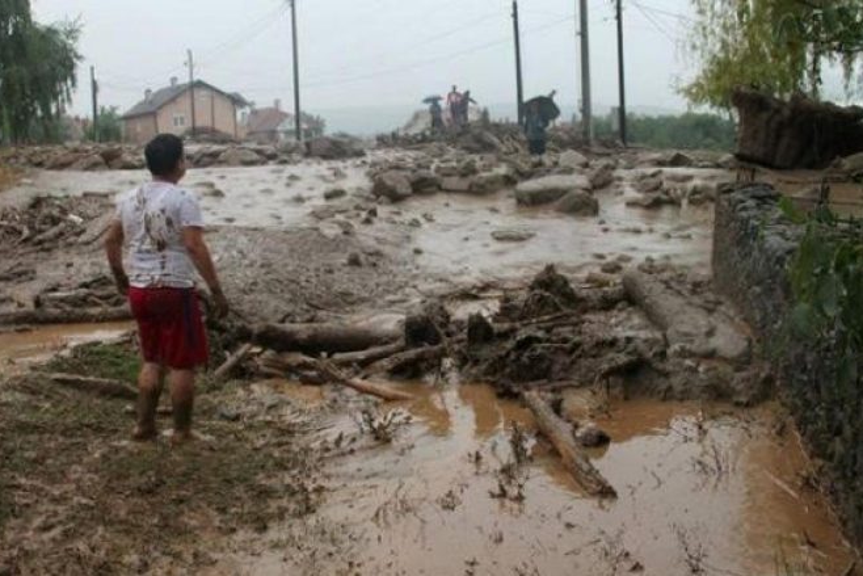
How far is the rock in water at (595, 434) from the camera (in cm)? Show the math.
Endpoints: (575, 437), (610, 437)
True size ≈ 21.1 cm
Size in the image = 610 - 575 = 35 px
Focal length ≈ 920 px
Depth = focal length · true size / size in the image = 920 · 21.1 / 35 = 554.6 cm
